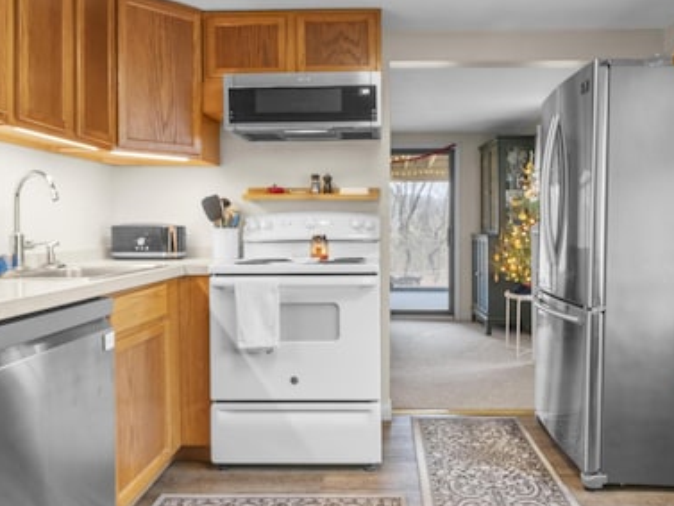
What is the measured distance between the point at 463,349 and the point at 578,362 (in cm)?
276

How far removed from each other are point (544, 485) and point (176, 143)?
7.87 ft

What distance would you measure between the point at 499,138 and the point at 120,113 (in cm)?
438

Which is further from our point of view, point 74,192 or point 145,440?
point 74,192

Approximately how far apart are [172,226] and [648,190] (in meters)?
2.36

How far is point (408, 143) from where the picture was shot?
6.94 meters

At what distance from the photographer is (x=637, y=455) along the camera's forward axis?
7.91ft

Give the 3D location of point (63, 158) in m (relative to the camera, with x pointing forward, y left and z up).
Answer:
(2.96, 1.35, 0.48)

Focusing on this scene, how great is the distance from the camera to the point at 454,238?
6931 millimetres

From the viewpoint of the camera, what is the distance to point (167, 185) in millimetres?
3382

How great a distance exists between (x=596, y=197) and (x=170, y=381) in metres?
2.06

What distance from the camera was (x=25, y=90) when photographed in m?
2.16

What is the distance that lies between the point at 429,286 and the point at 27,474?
19.9 feet

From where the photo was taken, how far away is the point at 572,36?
10.6 ft

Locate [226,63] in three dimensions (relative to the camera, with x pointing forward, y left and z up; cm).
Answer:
(307, 58, 101)

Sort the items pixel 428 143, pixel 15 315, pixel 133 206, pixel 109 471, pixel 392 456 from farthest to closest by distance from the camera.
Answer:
pixel 428 143
pixel 133 206
pixel 392 456
pixel 109 471
pixel 15 315

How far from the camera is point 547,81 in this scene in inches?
175

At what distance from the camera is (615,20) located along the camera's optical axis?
3067 millimetres

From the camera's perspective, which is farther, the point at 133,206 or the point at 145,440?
the point at 133,206

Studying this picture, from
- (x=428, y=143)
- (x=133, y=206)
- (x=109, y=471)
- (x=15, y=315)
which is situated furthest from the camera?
(x=428, y=143)

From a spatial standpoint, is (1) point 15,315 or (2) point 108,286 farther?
(2) point 108,286

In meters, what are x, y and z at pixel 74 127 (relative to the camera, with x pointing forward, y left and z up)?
(2.49, 1.10, 0.53)

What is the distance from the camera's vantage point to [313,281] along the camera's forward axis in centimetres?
268
